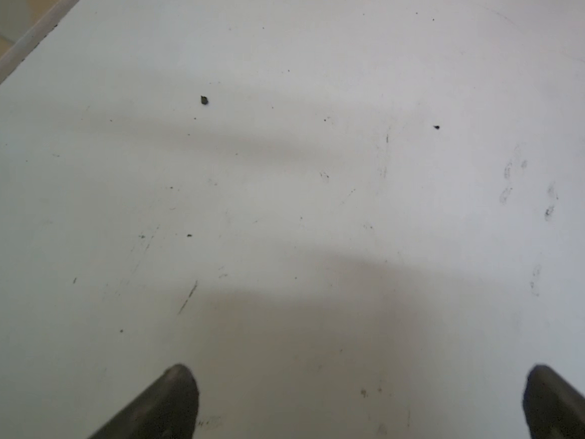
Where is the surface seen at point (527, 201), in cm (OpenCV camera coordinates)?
(12.9, -0.9, 16.3)

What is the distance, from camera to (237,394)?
0.141 m

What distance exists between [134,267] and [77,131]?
0.087m

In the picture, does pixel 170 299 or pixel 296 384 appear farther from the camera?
pixel 170 299

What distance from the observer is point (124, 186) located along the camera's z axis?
0.189 m

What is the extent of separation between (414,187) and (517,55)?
0.483 feet

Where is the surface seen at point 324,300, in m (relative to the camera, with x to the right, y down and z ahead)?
(0.015, 0.033, 0.152)

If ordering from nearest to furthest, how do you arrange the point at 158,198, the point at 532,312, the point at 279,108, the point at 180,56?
the point at 532,312 → the point at 158,198 → the point at 279,108 → the point at 180,56

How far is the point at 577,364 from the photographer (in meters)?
0.127

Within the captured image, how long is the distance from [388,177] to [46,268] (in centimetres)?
16.1

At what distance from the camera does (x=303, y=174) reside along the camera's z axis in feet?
0.599

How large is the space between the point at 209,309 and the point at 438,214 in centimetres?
11.6

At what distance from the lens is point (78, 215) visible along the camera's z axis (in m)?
0.183

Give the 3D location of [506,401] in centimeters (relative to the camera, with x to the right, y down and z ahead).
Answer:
(8.7, 6.9, 12.6)

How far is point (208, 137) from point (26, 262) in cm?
9.3

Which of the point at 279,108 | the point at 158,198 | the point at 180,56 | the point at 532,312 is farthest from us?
the point at 180,56

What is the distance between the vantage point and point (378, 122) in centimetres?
19.5

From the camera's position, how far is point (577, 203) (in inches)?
6.24

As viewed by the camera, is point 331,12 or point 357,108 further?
point 331,12

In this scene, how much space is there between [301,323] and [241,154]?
9.1 centimetres

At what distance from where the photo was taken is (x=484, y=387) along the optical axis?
0.424ft

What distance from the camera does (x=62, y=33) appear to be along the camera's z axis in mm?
247

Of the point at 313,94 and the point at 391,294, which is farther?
the point at 313,94
